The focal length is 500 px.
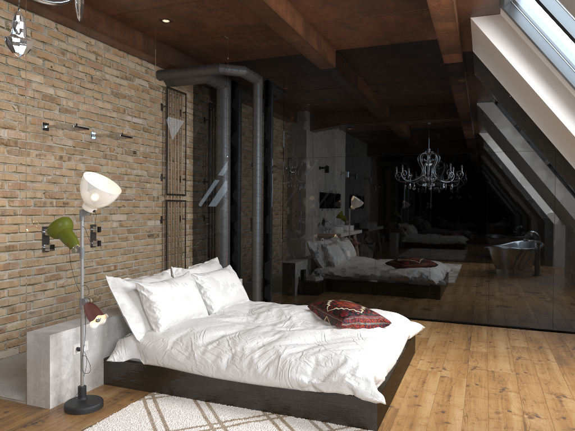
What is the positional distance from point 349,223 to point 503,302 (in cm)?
202

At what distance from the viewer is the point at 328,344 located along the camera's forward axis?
3474 millimetres

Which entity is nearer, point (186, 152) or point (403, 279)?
point (186, 152)

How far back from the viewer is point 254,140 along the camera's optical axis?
258 inches

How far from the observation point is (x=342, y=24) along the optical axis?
215 inches

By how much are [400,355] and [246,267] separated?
3.34 meters

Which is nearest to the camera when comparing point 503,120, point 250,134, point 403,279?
point 503,120

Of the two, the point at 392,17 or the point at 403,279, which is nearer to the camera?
the point at 392,17

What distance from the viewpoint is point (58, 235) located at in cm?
339

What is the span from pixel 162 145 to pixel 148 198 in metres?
0.55

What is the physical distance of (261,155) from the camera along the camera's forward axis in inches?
260

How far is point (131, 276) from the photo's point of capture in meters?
4.37

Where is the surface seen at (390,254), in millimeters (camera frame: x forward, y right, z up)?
(6163, 1275, -483)

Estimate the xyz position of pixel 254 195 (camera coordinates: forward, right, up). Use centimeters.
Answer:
(656, -43, 26)

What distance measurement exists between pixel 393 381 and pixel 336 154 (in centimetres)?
348

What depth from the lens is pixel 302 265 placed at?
21.6ft

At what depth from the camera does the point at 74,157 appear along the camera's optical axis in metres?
3.75

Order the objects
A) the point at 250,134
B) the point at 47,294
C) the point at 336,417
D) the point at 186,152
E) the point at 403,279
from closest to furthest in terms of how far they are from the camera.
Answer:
1. the point at 336,417
2. the point at 47,294
3. the point at 186,152
4. the point at 403,279
5. the point at 250,134

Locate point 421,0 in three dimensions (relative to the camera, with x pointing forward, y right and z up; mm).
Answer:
(4822, 1302, 2080)

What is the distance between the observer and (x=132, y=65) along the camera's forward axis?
4.35 metres

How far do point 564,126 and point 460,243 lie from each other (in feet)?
5.98

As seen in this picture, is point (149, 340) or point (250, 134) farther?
point (250, 134)

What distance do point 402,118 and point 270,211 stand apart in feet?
6.90
